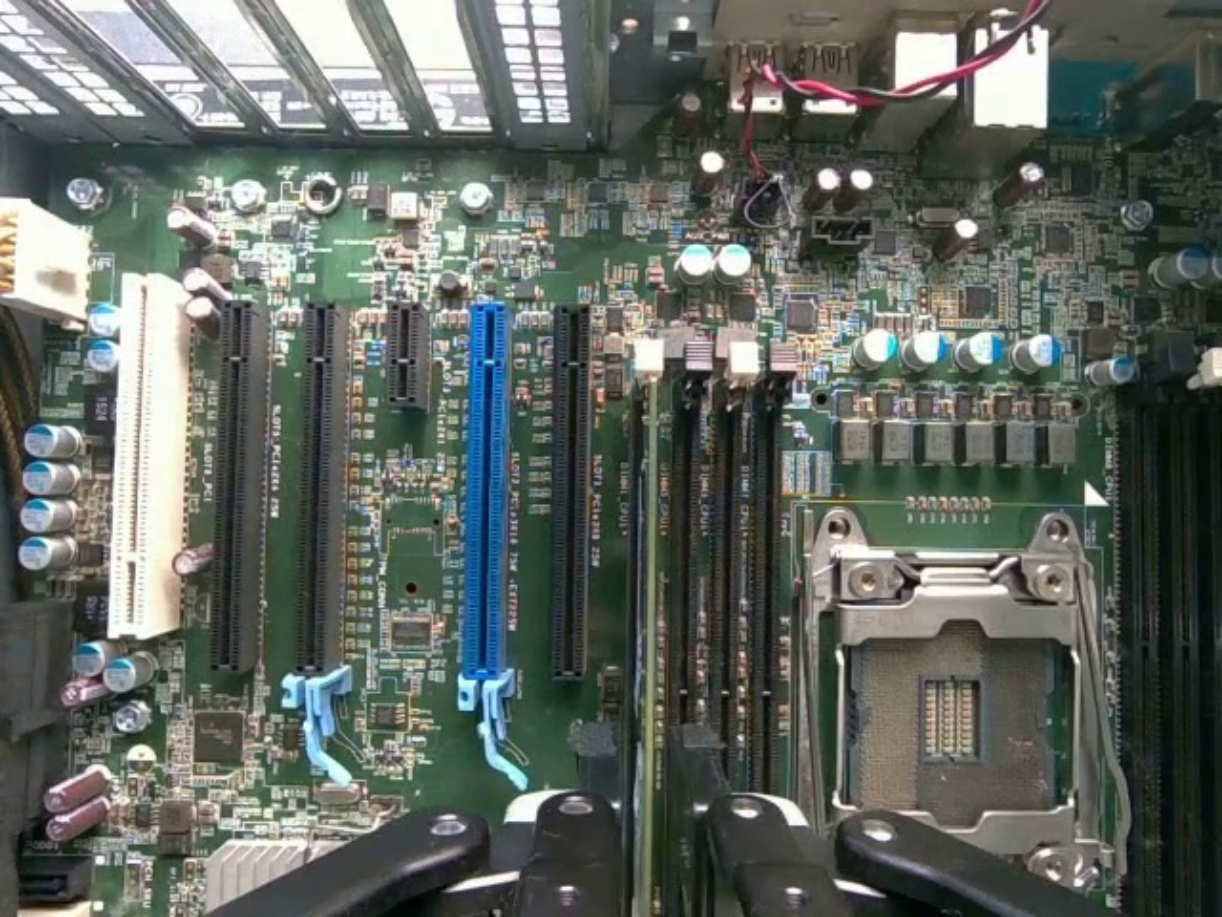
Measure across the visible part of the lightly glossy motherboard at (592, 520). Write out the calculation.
True span: about 26.6 cm
Endpoints: (71, 525), (1113, 517)
Span in pixels = sqrt((1113 - 71)^2 + (525 - 517)^2) = 1042 px
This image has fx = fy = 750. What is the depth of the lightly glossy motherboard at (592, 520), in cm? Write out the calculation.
Depth = focal length * true span / span in pixels = 750 * 26.6 / 1042 = 19.1 cm
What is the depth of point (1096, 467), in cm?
19.2
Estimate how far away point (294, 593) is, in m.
0.189
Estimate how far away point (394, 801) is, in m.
0.187
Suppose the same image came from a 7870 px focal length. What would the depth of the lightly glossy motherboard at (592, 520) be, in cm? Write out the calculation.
Depth = focal length * true span / span in pixels = 7870 * 26.6 / 1042 = 200.9 cm
